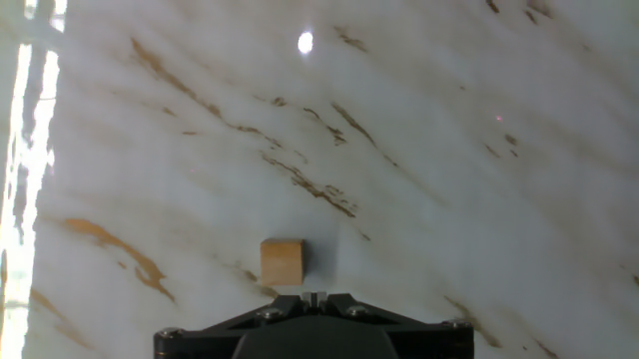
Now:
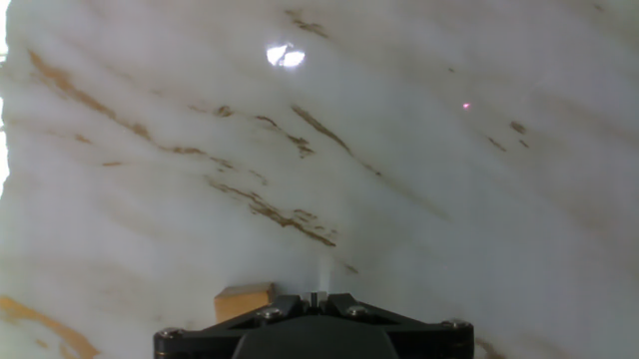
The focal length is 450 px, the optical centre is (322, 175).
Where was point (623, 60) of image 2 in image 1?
[603, 94]
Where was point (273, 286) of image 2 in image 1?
[304, 241]
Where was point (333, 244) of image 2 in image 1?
[354, 216]
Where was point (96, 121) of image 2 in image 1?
[180, 98]
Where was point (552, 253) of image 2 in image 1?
[525, 242]
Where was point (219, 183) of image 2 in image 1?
[269, 158]
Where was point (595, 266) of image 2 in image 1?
[558, 256]
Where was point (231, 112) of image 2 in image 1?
[284, 103]
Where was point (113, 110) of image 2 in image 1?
[193, 91]
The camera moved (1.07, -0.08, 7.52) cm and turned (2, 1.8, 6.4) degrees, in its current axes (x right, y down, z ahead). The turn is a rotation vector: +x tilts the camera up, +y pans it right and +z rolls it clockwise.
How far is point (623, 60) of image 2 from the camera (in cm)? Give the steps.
Match in image 1: (603, 94)
Lens distortion: small
Without the rotation = (603, 94) rotated by (-2, -1.8, -6.4) degrees = (572, 82)
Disparity in x = 572 - 623 = -51 px
Pixels from centre = 572 - 322 = 250 px
Depth = (focal length * move right - pixels from centre * move ahead) / disparity = (450 * 1.07 - 250 * 7.52) / (-51) = (481.5 - 1880) / (-51) = -1398.5 / (-51) = 27.4 cm
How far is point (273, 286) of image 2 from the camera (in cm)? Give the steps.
Match in image 1: (304, 241)
Lens distortion: small
Without the rotation = (304, 241) rotated by (-2, -1.8, -6.4) degrees = (298, 260)
Disparity in y = 260 - 286 = -26 px
Pixels from centre = 260 - 175 = 85 px
Depth = (focal length * move down - pixels from centre * move ahead) / disparity = (450 * (-0.08) - 85 * 7.52) / (-26) = (-36 - 639.2) / (-26) = -675.2 / (-26) = 26.0 cm
